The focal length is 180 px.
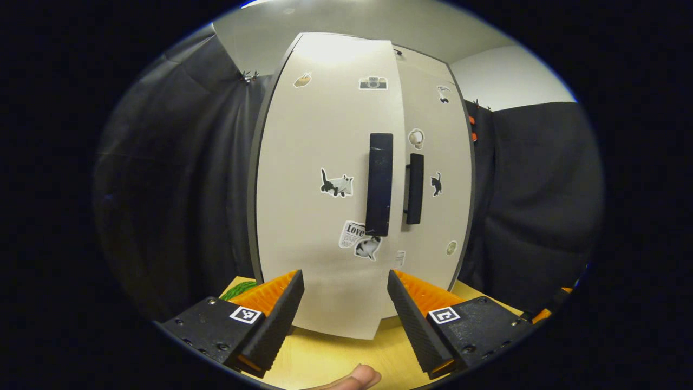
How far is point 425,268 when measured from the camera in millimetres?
360

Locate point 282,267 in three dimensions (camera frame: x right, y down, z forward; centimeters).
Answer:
(-11.6, 14.5, 27.6)

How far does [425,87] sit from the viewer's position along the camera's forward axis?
0.313 meters

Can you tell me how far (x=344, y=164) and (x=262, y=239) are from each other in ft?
0.684

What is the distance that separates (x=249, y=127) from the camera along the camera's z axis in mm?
775

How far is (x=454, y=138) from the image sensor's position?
33.5 cm

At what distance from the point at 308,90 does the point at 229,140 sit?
73.3 cm

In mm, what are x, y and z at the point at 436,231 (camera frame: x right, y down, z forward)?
(204, 85, 349)

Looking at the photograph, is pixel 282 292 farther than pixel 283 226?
No

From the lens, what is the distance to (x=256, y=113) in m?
0.776

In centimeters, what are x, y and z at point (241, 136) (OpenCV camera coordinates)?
(-57.5, -38.0, 76.9)

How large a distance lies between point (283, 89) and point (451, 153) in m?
0.396

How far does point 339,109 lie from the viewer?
24.8 cm

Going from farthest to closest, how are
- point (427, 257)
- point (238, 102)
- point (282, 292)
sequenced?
point (238, 102) → point (427, 257) → point (282, 292)

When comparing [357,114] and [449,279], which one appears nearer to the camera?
[357,114]

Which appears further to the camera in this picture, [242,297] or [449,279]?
[449,279]

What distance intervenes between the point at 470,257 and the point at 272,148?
3.777 feet

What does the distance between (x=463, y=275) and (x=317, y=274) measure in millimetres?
1057

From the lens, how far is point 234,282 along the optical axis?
0.625 m

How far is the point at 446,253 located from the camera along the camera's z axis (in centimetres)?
36.7

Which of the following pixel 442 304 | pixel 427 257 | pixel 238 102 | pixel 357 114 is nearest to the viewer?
pixel 442 304

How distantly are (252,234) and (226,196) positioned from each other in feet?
2.128

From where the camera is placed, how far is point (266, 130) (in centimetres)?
26.9
